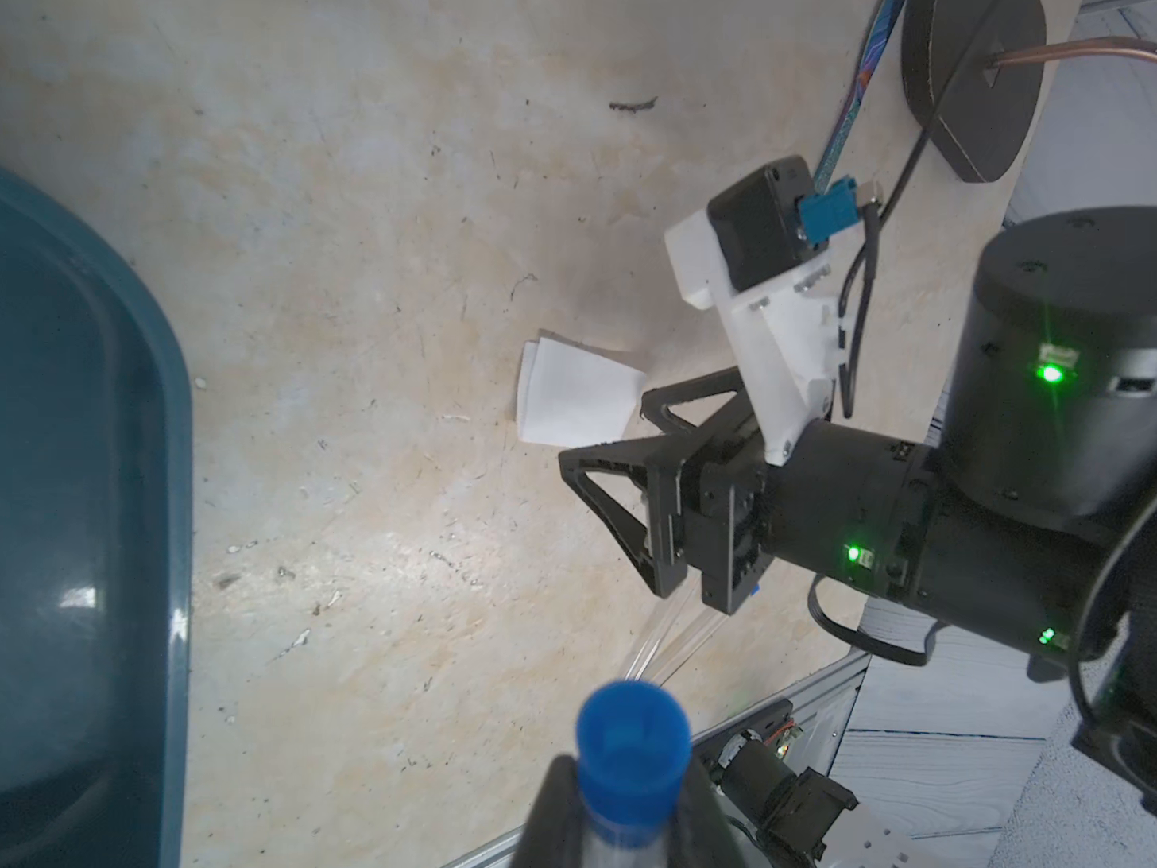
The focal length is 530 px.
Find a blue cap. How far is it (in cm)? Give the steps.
Location: (630, 726)
Edge pixels: (578, 760), (688, 760)
Span in pixels = 688 - 578 = 110 px
True span ≈ 1.5 cm
Distance = focal length * true span / span in pixels = 530 * 1.5 / 110 = 7.2 cm
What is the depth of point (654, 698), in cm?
7.7
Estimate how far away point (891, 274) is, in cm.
45.5
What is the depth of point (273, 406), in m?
0.208
